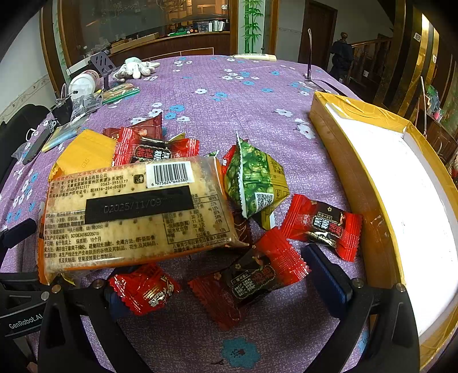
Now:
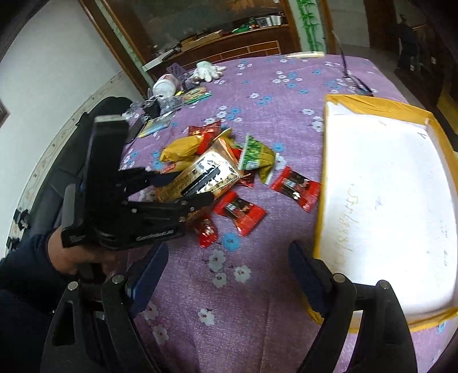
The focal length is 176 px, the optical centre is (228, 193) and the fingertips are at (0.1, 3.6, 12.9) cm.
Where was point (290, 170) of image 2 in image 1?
[309, 199]
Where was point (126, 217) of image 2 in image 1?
out of view
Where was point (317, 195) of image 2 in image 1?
[357, 233]
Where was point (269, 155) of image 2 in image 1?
[283, 177]
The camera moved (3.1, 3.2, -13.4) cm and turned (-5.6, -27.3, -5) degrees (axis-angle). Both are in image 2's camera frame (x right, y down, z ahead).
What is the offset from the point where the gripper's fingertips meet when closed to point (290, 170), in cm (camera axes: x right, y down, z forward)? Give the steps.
Match in image 1: (309, 199)
Lens distortion: small
Without the rotation = (309, 199) rotated by (5.6, 27.3, 5) degrees = (453, 195)
Parallax in x = 453 − 290 = 163 px
Pixels from centre = 453 − 228 = 225 px
Depth = (focal length × move right − pixels from centre × move ahead) / parallax = (176 × 3.1 − 225 × (-13.4)) / 163 = (545.6 − (-3015)) / 163 = 3560.6 / 163 = 21.8 cm
Right of the camera ≈ 8.1 cm
Down from the camera ≈ -3.0 cm
Offset = (right, down, depth) − fingertips = (8.1, -3.0, 21.8) − (0.1, 3.6, 12.9) = (8.0, -6.6, 8.9) cm
Between the fingers? no
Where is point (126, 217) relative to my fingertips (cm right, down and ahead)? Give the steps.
Match in image 1: out of view, so can't triangulate
Depth ≈ 13.4 cm
Right of the camera ≈ -8.9 cm
Down from the camera ≈ 2.1 cm
Offset = (right, down, depth) − fingertips = (-8.9, 2.1, 13.4) − (0.1, 3.6, 12.9) = (-9.0, -1.5, 0.5) cm
Between the fingers? no
